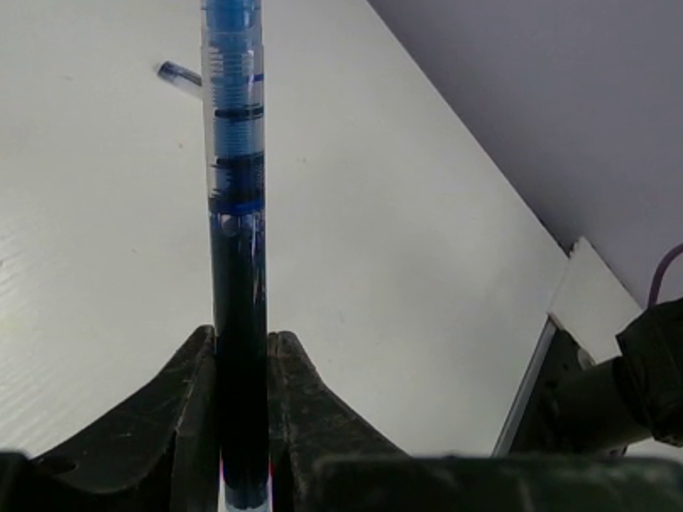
Point (570, 151) has a depth from the camera of 75.0 centimeters.
Out of point (195, 460) and point (609, 63), closest to the camera is point (195, 460).
The z-distance from the camera to point (492, 48) is 74.1 centimeters.
Depth comparison of point (643, 48) and point (9, 396): the farther is point (643, 48).
Looking through the camera, point (665, 92) is about 69.1 centimeters away.
